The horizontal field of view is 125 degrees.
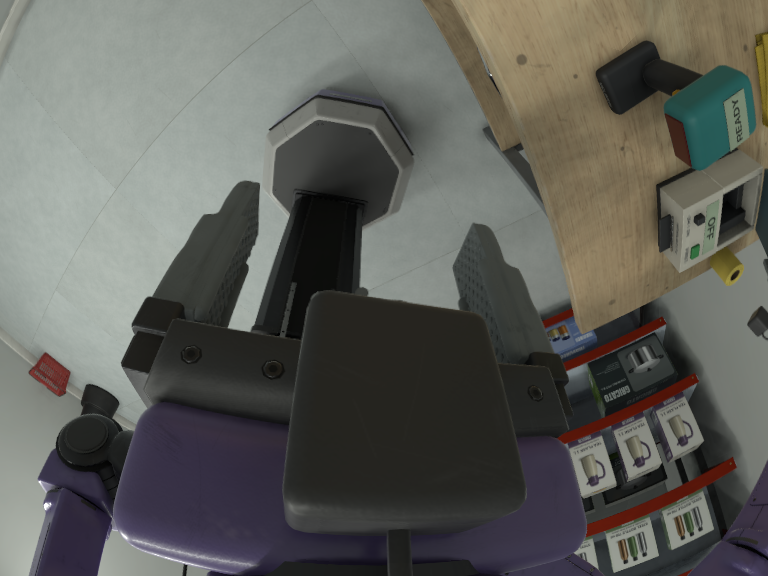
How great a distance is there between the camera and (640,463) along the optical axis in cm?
108.5

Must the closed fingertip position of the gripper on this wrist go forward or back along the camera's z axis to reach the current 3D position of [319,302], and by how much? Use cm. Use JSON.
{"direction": "back", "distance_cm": 10.2}

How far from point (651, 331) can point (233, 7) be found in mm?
2243

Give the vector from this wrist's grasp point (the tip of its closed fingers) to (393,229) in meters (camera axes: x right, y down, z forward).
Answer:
(0.051, -0.226, 1.354)

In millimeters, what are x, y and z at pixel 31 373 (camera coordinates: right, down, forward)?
(-3446, 836, 2110)

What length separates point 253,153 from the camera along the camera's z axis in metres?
1.236

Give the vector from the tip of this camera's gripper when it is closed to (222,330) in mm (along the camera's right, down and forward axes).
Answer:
(-26, 37, -85)

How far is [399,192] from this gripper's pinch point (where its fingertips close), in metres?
1.027

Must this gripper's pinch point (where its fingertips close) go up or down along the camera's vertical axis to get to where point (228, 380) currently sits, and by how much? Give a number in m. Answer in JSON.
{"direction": "down", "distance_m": 0.046}

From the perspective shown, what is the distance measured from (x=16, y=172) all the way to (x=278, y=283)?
74.92 inches

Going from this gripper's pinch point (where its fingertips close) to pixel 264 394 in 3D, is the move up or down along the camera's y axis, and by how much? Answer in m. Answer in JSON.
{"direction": "down", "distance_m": 0.048}

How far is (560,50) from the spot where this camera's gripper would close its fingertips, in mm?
326

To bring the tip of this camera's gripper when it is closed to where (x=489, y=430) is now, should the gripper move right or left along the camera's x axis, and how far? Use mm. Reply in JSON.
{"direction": "right", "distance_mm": 24}

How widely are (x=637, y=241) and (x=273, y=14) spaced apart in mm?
1216

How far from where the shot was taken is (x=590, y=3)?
0.238 metres

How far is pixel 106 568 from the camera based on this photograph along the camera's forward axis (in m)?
1.886

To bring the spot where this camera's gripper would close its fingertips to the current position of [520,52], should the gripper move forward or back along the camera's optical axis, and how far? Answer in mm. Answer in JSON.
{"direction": "forward", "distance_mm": 133}

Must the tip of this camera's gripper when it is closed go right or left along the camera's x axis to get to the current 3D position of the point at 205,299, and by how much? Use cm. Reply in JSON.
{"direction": "left", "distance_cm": 4.0}

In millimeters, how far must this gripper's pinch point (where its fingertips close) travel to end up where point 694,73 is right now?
363

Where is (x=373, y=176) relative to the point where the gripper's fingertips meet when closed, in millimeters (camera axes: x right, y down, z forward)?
(-24, -325, 917)
